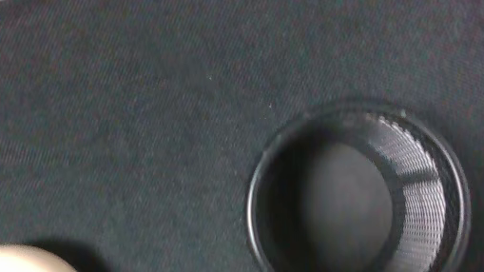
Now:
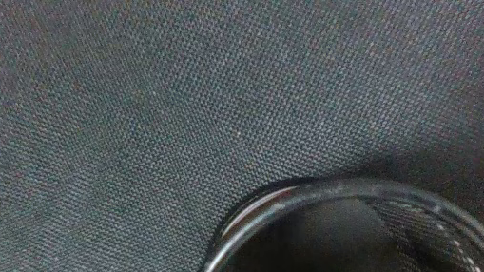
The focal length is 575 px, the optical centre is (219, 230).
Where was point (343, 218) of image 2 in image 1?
[348, 165]
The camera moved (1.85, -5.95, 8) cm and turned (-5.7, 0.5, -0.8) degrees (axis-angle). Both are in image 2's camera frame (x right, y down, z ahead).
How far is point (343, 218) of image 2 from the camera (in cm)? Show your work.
Match in image 1: (348, 165)
Lens distortion: small
With the camera's turn undone = (348, 165) rotated by (5.7, -0.5, 0.8) degrees = (346, 108)
Disparity in y = 108 - 218 = -110 px
Pixels from centre = 108 - 230 = -122 px
Depth = (focal length · move down - pixels from centre · move ahead) / disparity = (575 · (-5.95) - (-122) · 8) / (-110) = (-3421.25 - (-976)) / (-110) = -2445.25 / (-110) = 22.2 cm
